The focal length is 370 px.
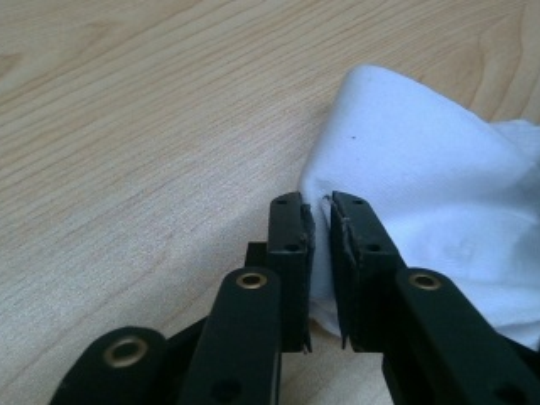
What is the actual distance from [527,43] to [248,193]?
18.0 cm

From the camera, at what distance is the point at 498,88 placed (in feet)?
0.554

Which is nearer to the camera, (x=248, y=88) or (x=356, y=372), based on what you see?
(x=356, y=372)

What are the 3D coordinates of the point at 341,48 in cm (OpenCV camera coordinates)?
(3.2, -6.9, 16.3)

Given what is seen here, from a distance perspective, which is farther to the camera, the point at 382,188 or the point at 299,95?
the point at 299,95

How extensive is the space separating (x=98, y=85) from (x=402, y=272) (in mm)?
121

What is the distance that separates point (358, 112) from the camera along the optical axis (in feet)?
0.328

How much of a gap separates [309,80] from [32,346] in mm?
129

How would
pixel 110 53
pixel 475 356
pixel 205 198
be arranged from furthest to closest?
pixel 110 53, pixel 205 198, pixel 475 356

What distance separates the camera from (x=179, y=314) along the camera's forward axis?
0.102 m

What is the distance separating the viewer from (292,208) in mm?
87

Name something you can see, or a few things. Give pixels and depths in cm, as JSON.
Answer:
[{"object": "white cloth", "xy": [437, 178], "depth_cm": 10.0}]

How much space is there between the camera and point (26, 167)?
113 mm

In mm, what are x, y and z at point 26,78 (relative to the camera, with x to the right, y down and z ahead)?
(-85, -43, 128)

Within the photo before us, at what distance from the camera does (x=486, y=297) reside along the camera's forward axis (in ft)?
0.314

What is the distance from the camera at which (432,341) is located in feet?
0.169

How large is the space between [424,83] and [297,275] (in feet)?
0.422

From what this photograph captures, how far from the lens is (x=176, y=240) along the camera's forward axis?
0.111 m
